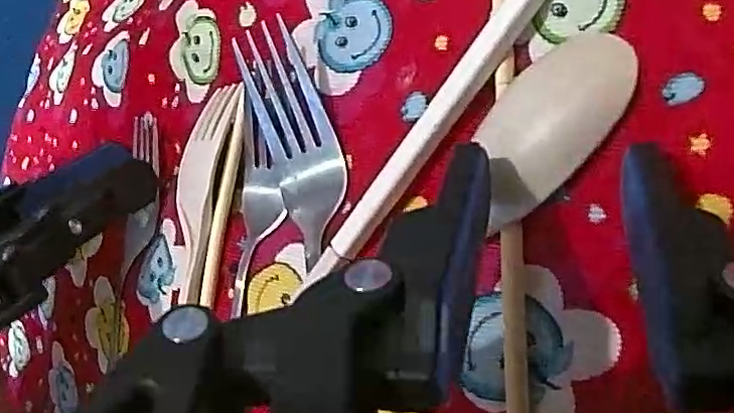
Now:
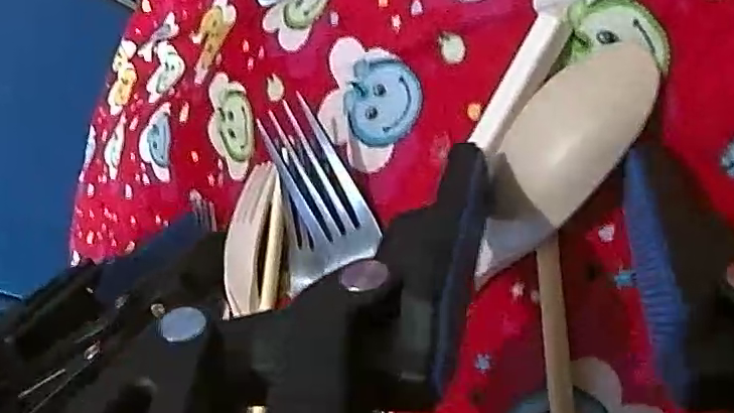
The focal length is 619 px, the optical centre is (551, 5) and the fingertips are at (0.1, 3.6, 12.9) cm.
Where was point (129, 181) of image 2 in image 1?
[75, 106]
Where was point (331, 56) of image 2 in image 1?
out of view
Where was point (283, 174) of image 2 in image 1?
[249, 94]
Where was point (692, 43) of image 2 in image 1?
out of view
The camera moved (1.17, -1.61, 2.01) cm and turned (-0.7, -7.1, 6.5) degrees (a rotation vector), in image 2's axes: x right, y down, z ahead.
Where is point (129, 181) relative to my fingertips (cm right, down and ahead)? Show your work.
Same point in image 1: (75, 106)
Lens distortion: too large to triangulate
Estimated depth ≈ 25.6 cm
Right of the camera ≈ -21.8 cm
Down from the camera ≈ 9.1 cm
Offset = (right, down, depth) - fingertips = (-21.8, 9.1, 25.6) - (0.1, 3.6, 12.9) = (-21.9, 5.5, 12.7) cm
Between the fingers? no
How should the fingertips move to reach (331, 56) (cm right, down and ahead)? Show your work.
Same point in image 1: out of view, so can't triangulate
Estimated depth ≈ 18.4 cm
Right of the camera ≈ -6.9 cm
Down from the camera ≈ 1.6 cm
Offset = (right, down, depth) - fingertips = (-6.9, 1.6, 18.4) - (0.1, 3.6, 12.9) = (-7.0, -2.0, 5.5) cm
Between the fingers? no
